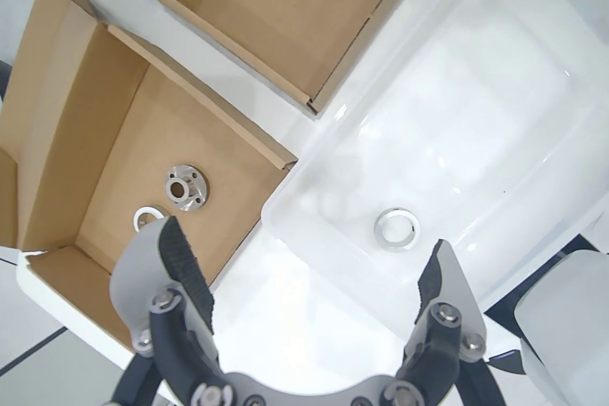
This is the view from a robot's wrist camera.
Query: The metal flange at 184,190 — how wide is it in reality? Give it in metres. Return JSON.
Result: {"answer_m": 0.049}
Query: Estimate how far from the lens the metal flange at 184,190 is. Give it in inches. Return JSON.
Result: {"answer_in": 11.9}
